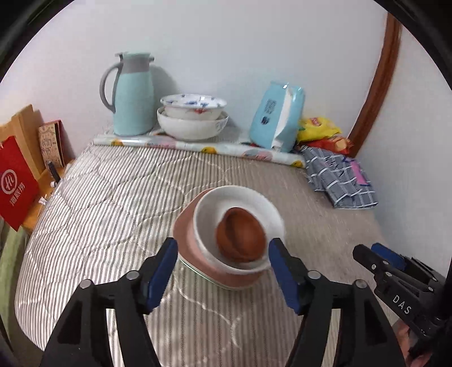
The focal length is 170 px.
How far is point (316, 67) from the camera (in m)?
0.407
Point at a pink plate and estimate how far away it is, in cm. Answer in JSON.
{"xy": [186, 240], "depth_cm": 21.2}
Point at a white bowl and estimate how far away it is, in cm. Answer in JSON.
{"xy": [206, 214], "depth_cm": 21.2}
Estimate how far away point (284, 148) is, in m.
0.467
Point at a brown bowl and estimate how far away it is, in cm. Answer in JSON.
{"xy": [240, 234], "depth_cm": 22.2}
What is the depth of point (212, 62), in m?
0.409
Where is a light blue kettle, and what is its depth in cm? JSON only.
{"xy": [134, 101], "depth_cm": 36.0}
